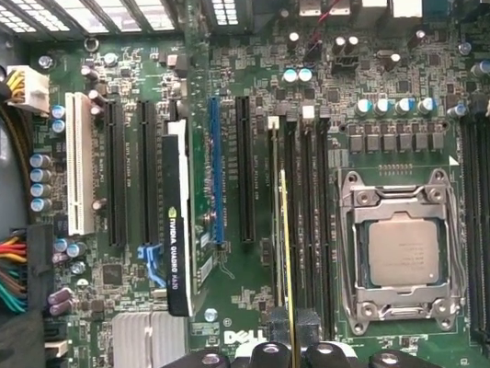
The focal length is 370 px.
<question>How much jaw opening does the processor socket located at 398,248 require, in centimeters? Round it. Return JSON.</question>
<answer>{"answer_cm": 4}</answer>
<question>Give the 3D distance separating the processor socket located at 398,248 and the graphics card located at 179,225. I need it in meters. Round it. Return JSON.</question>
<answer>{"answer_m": 0.14}</answer>
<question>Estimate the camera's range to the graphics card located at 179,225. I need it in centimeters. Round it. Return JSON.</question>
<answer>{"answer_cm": 16}</answer>
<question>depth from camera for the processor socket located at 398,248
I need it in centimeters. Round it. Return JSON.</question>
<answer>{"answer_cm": 23}</answer>
